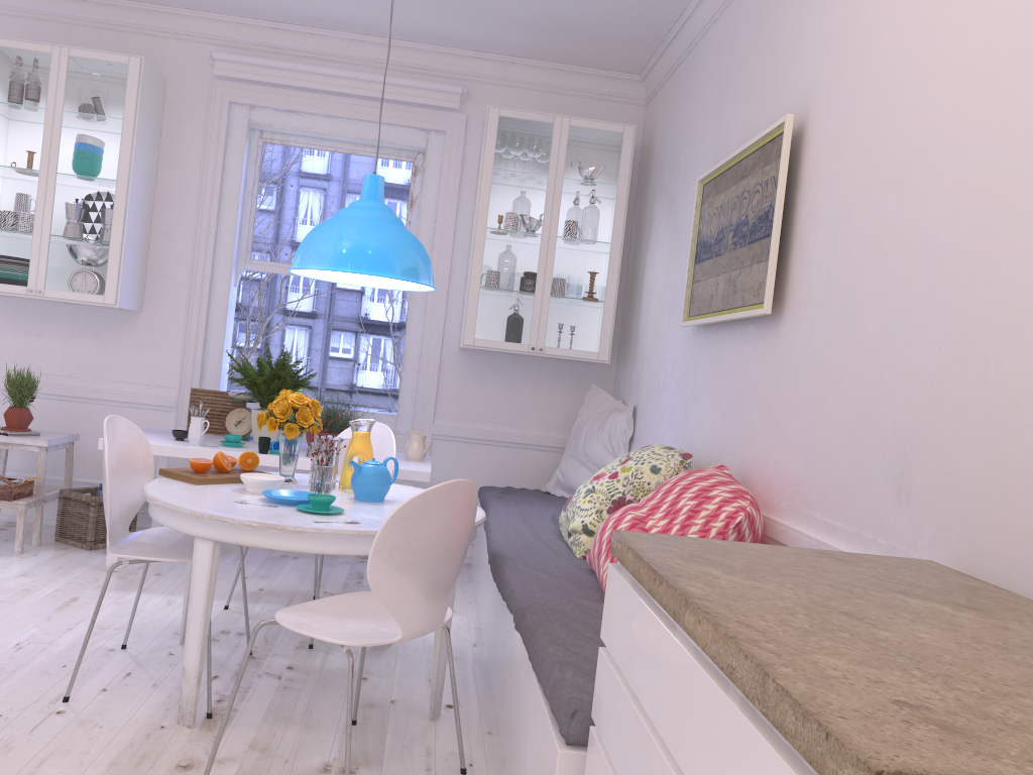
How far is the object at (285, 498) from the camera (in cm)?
289.8
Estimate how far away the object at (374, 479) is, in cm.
312.1
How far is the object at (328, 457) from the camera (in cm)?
307.8
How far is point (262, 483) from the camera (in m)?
3.010
